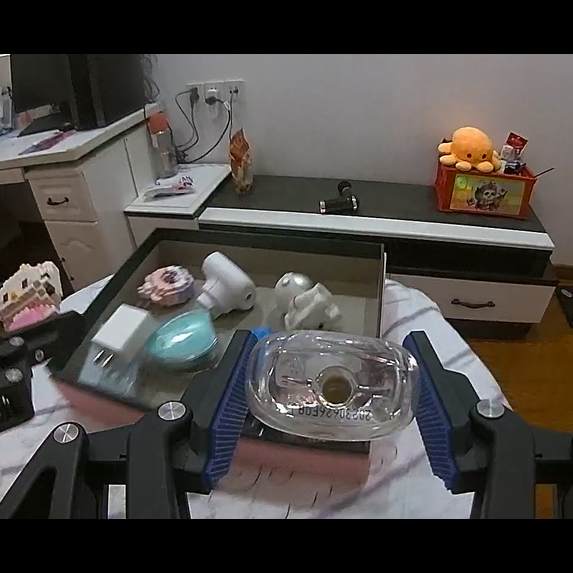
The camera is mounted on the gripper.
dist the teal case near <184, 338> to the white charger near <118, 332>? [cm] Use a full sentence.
The vector from the teal case near <184, 338> to the white charger near <118, 332> has a length of 6.1 cm.
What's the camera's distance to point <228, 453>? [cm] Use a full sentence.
In camera coordinates, point <228, 453> has a depth of 8.3 cm.
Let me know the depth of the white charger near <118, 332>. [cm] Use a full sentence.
Seen from the camera, the white charger near <118, 332> lies at a depth of 30.7 cm.
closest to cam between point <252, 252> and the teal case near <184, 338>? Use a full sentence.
Point <252, 252> and the teal case near <184, 338> differ in depth, and the closer of them is the teal case near <184, 338>.
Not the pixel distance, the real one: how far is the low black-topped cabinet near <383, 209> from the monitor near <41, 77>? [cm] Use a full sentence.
The estimated distance from the monitor near <41, 77> to the low black-topped cabinet near <383, 209> is 157.9 cm.
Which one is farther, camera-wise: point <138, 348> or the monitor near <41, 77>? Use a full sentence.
Measured from the camera, the farther of point <138, 348> and the monitor near <41, 77> is the monitor near <41, 77>.
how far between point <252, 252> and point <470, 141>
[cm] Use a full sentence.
From point <252, 252> to point <470, 141> it is 92.5 cm.
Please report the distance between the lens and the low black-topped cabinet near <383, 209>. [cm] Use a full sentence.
The range from the camera to the low black-topped cabinet near <383, 209> is 117.5 cm.
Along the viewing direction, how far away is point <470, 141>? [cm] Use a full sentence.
The distance from the camera to point <470, 141> is 99.6 cm.
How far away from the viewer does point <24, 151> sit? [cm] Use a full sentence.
By my estimate, point <24, 151> is 105.3 cm from the camera.
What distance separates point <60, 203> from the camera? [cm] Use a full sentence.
Point <60, 203> has a depth from the camera of 109.0 cm.
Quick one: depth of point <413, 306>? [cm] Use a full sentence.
Relative to the camera, point <413, 306> sits at a depth of 38.7 cm.
